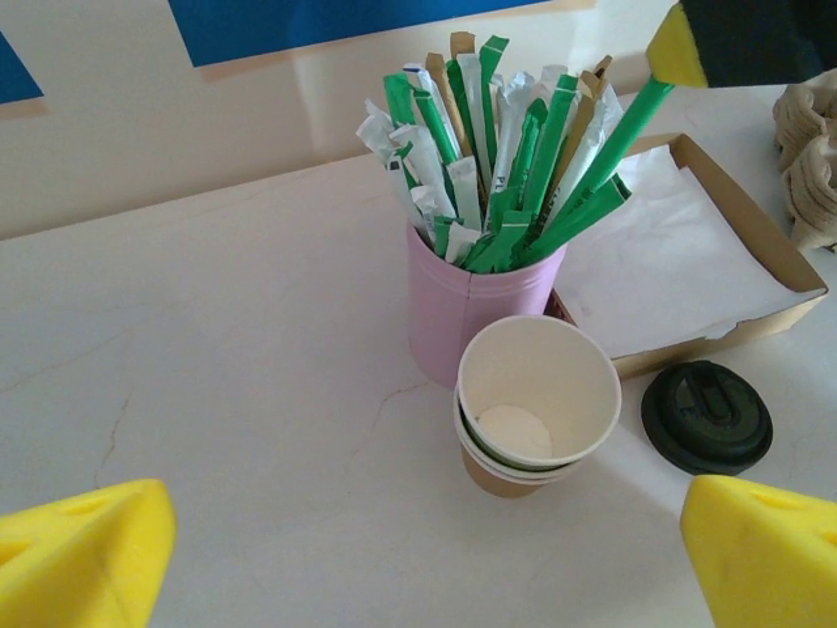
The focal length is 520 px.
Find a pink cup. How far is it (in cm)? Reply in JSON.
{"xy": [454, 301], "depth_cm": 31.8}
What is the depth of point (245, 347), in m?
0.443
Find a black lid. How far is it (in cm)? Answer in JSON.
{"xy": [708, 424], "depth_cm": 37.0}
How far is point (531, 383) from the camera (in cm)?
34.5
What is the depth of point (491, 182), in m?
0.316
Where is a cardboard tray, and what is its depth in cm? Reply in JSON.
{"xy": [763, 238], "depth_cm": 45.8}
